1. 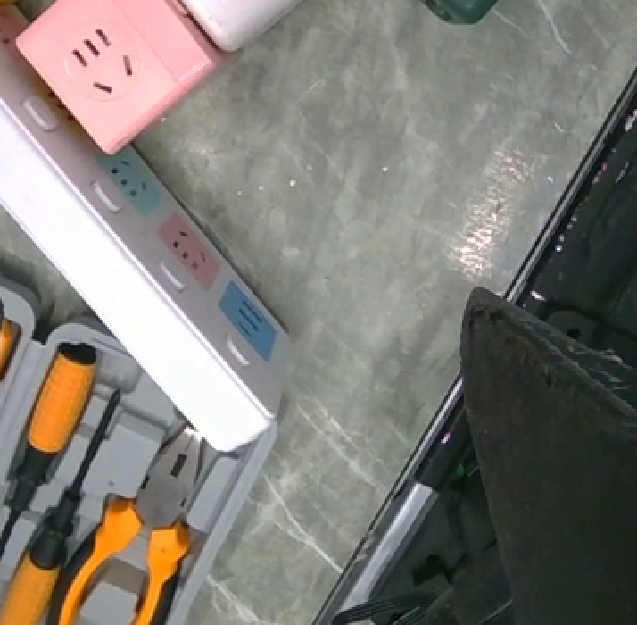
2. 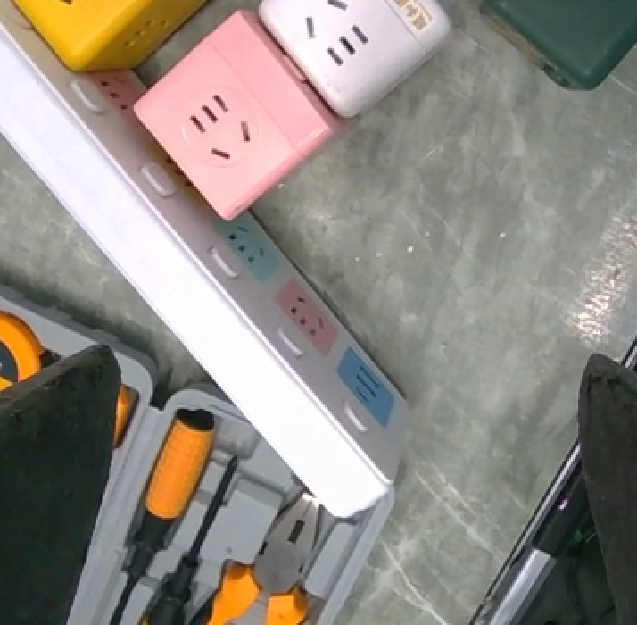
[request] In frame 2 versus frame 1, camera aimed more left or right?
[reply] left
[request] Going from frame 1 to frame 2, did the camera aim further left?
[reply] yes
